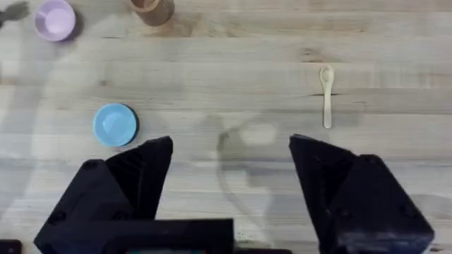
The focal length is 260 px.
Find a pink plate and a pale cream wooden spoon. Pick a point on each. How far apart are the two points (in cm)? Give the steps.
Pink plate: at (55, 14), depth ≈ 47.9 cm
Pale cream wooden spoon: at (327, 71), depth ≈ 46.2 cm
Gap in the image plane ≈ 51.0 cm
Depth gap = 47.9 − 46.2 = 1.7 cm
Straight-line distance = √(gap in the image plane² + depth gap²) = √(51.0² + 1.7²) = 51.0 cm
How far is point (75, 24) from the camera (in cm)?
48.2
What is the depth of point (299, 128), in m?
0.46
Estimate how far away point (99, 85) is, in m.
0.48
